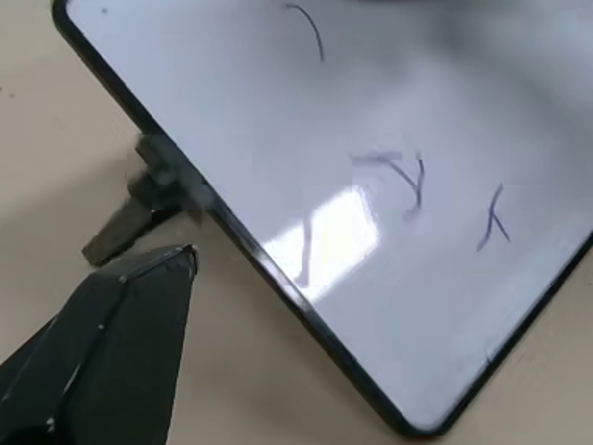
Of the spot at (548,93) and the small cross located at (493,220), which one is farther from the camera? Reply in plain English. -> The spot at (548,93), by depth.
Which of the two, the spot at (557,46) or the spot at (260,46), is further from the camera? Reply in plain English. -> That would be the spot at (557,46).
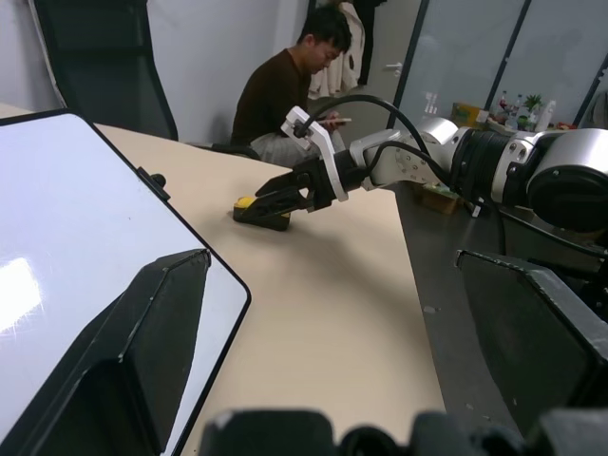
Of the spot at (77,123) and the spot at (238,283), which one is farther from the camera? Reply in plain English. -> The spot at (238,283), by depth.
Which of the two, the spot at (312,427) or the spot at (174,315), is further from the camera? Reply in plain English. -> That would be the spot at (174,315).
